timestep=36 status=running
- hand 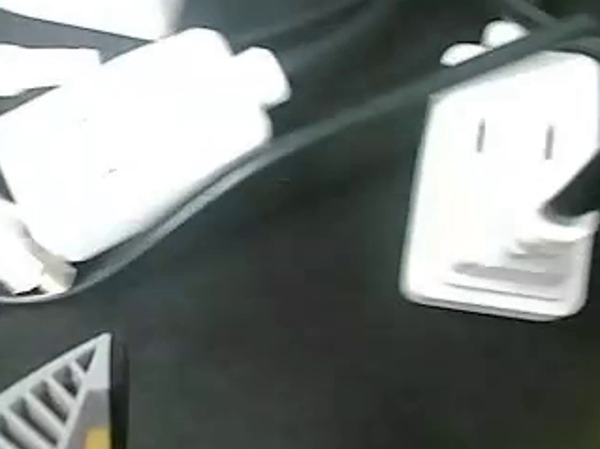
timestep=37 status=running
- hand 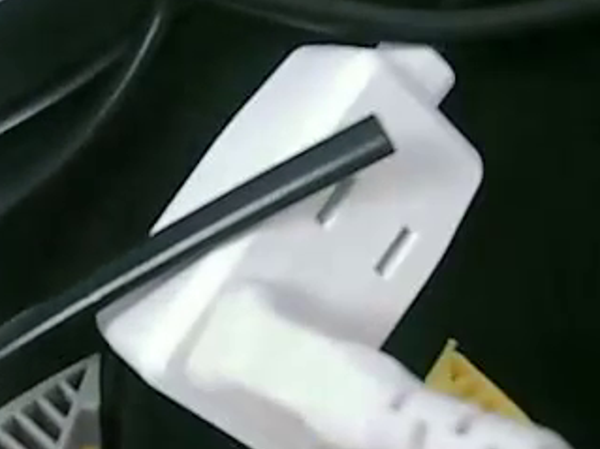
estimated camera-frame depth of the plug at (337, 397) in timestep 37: 9 cm
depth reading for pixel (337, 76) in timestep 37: 11 cm
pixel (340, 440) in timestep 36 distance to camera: 17 cm
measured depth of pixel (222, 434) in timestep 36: 17 cm
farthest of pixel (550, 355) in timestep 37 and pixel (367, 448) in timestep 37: Pixel (550, 355) in timestep 37
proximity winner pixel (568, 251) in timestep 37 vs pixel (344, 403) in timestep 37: Pixel (344, 403) in timestep 37
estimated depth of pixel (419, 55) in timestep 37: 12 cm
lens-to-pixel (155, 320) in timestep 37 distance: 10 cm
